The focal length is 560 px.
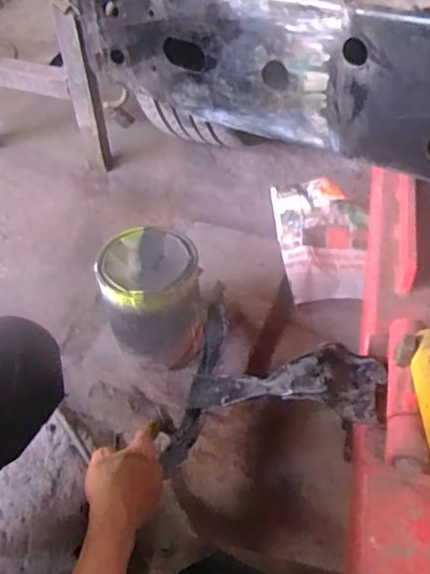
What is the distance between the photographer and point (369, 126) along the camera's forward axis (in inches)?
15.47

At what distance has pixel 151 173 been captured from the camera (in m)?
1.387

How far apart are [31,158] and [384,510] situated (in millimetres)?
1198

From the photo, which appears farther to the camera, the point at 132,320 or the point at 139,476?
the point at 132,320

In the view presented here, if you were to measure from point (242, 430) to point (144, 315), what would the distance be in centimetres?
25.3

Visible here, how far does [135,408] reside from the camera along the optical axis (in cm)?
97.0

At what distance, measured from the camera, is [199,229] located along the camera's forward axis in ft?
4.060

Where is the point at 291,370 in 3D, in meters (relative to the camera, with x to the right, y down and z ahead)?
(0.102, 0.112, 0.752)

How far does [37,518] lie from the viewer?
85.2cm

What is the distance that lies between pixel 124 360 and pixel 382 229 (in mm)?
509

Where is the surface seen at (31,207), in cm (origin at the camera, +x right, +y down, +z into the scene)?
(-43.3, -18.8, 129.7)

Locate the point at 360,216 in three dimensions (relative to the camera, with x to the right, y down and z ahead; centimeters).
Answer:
(29.0, -14.0, 112.7)

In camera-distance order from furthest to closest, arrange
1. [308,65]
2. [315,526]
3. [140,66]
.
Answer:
[315,526]
[140,66]
[308,65]

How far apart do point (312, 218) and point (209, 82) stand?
708 mm

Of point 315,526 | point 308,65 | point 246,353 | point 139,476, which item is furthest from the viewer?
point 246,353

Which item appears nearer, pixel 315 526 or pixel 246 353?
pixel 315 526

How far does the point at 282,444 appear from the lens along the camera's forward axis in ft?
2.998

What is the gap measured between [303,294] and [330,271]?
7.1cm

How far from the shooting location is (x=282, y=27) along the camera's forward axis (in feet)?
1.267

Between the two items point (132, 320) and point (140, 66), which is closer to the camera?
point (140, 66)

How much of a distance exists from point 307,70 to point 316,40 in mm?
21

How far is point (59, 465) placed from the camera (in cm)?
90.8

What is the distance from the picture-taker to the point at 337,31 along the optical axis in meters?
0.366
